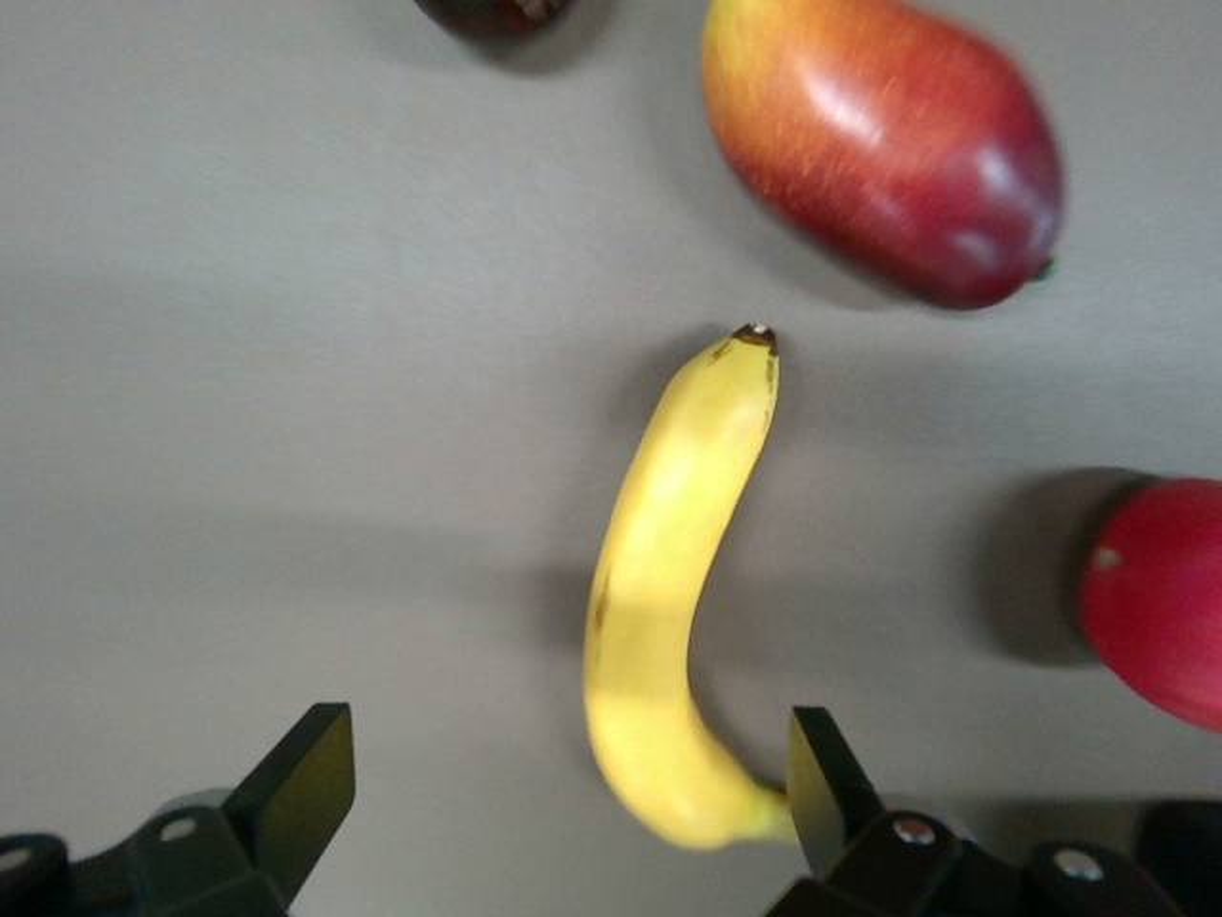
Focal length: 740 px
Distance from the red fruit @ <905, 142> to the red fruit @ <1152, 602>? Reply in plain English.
The straight-line distance between the red fruit @ <1152, 602> and the red fruit @ <905, 142> is 150 mm.
